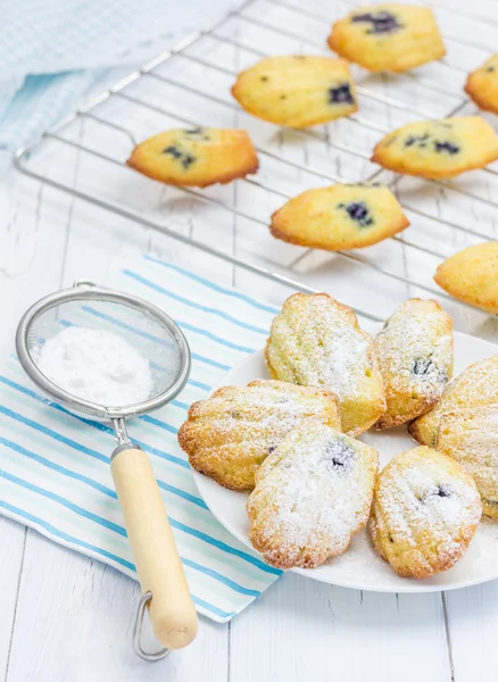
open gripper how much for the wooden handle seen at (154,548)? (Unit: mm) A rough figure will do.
18 mm.

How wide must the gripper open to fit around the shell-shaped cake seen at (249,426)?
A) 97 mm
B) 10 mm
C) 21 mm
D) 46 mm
D

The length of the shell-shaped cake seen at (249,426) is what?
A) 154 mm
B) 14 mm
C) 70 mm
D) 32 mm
C

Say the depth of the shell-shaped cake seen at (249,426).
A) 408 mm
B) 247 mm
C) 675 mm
C

